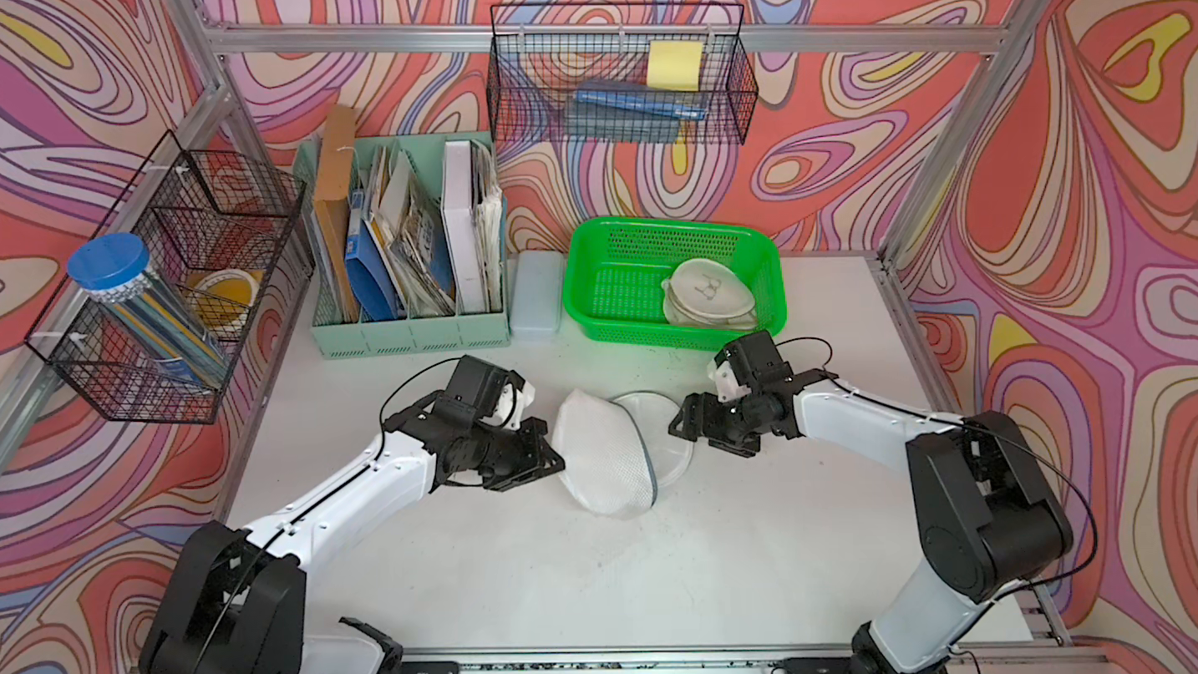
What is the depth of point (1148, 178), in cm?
70.1
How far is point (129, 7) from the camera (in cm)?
77.8
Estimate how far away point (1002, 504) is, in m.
0.497
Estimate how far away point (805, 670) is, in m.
0.756
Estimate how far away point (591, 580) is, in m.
0.838
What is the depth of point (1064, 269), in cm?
82.3
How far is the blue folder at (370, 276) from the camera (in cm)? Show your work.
Endpoints: (352, 232), (388, 320)
Real size ≈ 16.0 cm
Size in pixels = √((388 - 352)² + (320 - 232)²) = 95 px
Focal length ≈ 610 px
Distance = focal length × real size / size in pixels = 610 × 16.0 / 95 = 102.7 cm
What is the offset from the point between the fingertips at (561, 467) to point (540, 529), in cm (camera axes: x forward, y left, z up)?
5.5, 3.2, -10.4
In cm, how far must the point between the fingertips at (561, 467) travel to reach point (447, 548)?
20.5
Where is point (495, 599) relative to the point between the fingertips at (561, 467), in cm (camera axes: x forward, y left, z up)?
1.6, 9.1, -18.6
